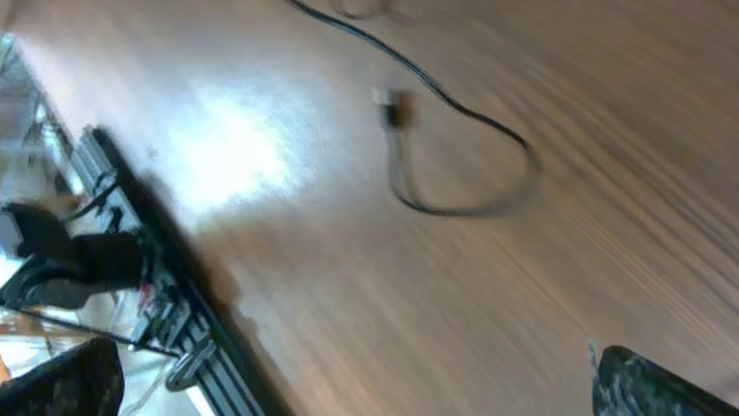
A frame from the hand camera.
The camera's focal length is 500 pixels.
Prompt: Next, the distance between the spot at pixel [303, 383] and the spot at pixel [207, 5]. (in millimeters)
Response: 391 millimeters.

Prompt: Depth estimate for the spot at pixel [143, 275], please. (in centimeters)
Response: 51.0 centimeters.

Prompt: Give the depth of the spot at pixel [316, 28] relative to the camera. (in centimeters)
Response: 42.6 centimeters.

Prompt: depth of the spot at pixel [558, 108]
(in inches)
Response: 12.3 inches.

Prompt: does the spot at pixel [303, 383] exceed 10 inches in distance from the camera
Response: Yes.

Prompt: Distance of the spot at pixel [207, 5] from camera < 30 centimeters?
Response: No.

